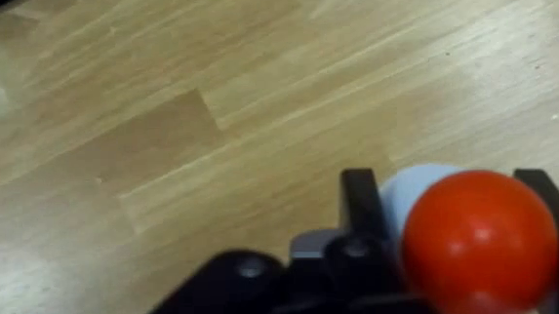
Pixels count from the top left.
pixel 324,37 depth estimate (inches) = 11.7
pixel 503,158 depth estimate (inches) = 11.6
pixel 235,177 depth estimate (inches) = 12.1
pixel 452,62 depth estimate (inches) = 11.5
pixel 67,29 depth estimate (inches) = 12.0
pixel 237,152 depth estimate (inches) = 12.0
